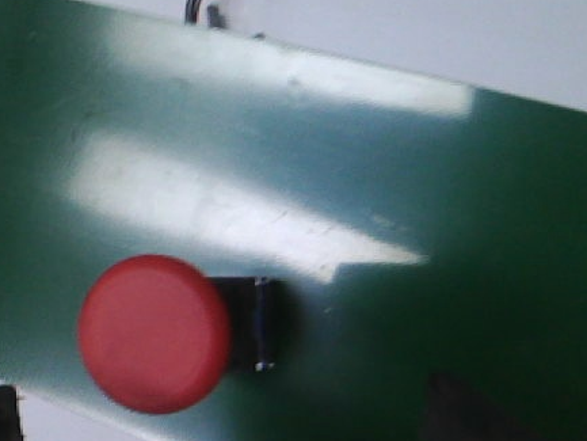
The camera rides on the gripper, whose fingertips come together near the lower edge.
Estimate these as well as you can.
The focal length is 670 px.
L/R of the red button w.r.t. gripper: left
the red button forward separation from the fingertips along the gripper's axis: 0.026 metres
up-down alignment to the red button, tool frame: up by 0.006 metres
